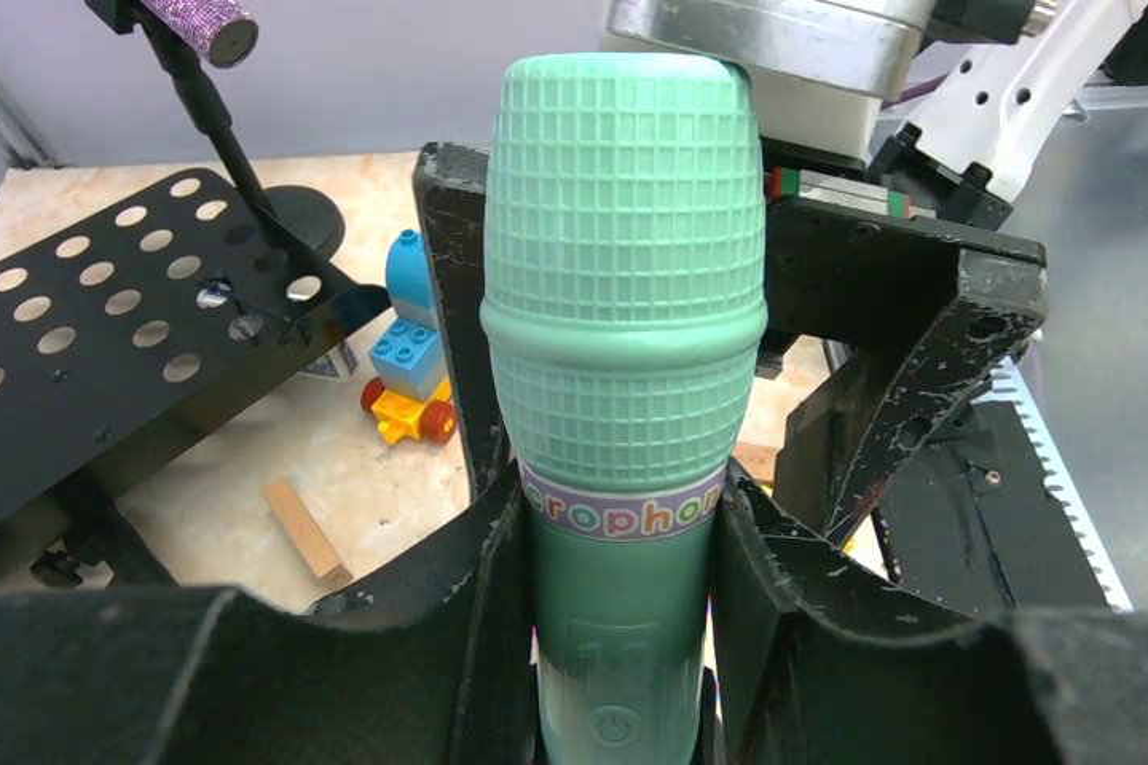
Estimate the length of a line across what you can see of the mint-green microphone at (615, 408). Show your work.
Real size ≈ 3.7 cm
Edge pixels: (503, 408), (745, 408)
Size in the image = 745 - 503 = 242 px
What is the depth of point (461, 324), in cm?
15.2
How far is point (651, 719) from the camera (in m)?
0.122
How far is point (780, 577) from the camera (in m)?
0.083
